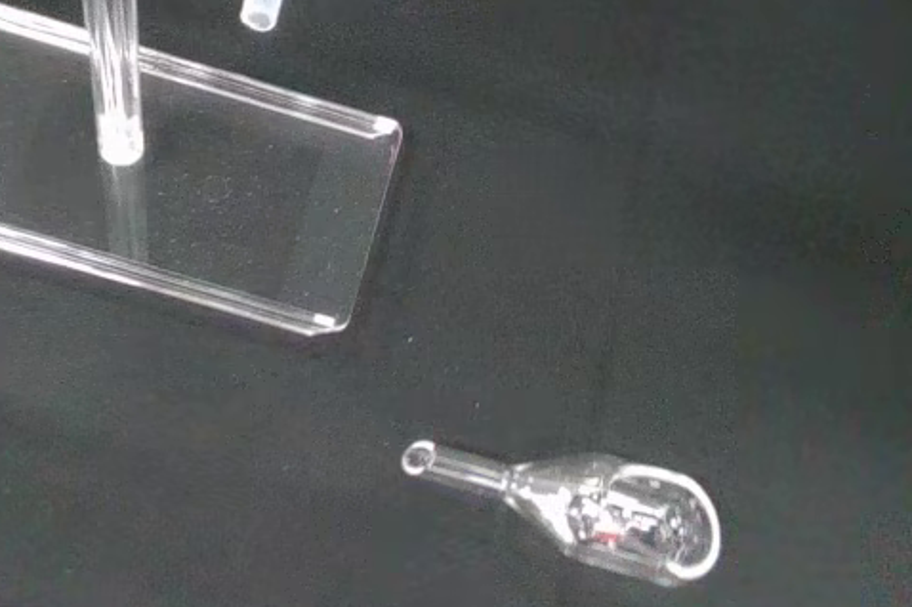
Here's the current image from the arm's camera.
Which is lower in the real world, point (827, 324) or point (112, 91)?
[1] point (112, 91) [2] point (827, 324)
[2] point (827, 324)
